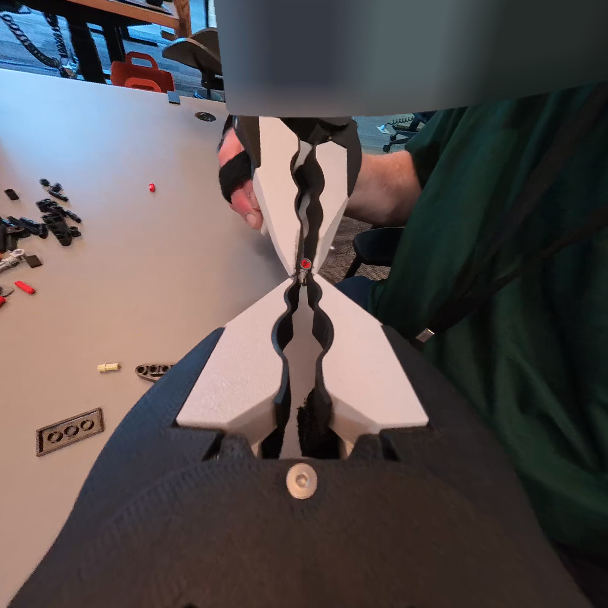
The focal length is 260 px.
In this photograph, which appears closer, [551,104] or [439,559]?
[439,559]

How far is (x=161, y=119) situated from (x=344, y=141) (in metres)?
0.386

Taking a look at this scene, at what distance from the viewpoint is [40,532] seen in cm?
13.5

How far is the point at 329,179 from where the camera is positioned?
16.6cm

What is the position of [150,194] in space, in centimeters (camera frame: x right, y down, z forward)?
(-18.3, -13.1, 30.5)

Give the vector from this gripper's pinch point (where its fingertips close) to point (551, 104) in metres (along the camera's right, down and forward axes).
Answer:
(0.177, -0.127, 0.031)

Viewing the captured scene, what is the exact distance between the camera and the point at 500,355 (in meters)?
0.192

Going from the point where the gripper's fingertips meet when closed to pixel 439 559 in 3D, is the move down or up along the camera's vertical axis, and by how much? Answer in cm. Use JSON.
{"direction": "down", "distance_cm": 5.6}

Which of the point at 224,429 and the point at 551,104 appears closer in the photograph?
the point at 224,429

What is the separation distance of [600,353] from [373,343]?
0.174m

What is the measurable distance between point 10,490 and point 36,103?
0.483 metres

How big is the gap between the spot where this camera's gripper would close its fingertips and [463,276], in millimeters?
163

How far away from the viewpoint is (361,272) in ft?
4.575

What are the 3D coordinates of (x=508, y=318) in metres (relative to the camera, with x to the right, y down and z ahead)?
(0.157, 0.011, 0.196)

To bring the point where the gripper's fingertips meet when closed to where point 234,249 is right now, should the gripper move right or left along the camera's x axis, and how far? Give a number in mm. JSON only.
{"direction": "left", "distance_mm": 78}

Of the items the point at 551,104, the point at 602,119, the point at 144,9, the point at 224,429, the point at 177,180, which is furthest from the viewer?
the point at 144,9

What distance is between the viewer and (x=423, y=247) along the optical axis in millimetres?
264

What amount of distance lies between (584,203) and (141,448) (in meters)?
0.267

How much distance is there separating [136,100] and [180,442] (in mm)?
578

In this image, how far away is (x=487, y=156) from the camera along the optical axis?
21.3 cm

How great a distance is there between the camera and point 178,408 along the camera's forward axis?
0.218 ft

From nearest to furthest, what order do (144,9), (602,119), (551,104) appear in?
(602,119) → (551,104) → (144,9)

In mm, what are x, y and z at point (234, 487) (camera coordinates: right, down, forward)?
(-13, 35, 48)

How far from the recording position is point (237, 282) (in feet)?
0.858

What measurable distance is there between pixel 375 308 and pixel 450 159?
19.1 cm

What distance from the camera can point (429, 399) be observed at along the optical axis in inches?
2.70

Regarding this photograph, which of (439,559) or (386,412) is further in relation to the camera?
(386,412)
